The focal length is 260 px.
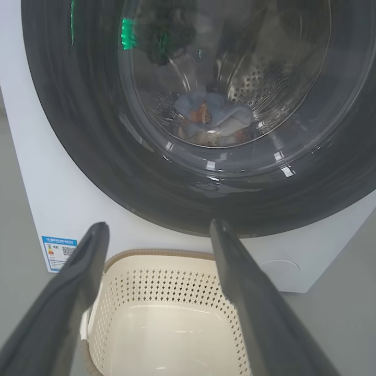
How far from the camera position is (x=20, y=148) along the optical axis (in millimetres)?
342

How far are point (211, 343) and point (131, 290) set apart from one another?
0.578 ft

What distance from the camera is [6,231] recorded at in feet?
1.90

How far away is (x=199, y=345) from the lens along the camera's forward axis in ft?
1.55

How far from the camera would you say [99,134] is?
313mm

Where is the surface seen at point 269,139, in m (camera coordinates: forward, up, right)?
(0.406, 0.075, 0.127)

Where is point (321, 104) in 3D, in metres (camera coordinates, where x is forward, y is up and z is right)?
(0.352, 0.113, 0.179)

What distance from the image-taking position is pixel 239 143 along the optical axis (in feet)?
1.40

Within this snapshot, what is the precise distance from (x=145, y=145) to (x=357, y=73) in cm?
27.3

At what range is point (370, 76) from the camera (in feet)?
0.97

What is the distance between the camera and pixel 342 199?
358 mm

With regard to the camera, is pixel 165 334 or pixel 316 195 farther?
pixel 165 334

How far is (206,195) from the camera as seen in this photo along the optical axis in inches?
14.70

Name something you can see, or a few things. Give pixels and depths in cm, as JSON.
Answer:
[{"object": "clothes", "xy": [209, 117], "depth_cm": 43.8}, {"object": "door", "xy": [84, 131], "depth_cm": 30.5}]

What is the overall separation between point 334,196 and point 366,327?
392 mm

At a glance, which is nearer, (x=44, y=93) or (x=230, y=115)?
(x=44, y=93)

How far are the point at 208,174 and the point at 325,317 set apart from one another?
43.2 cm

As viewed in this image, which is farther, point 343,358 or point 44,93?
point 343,358
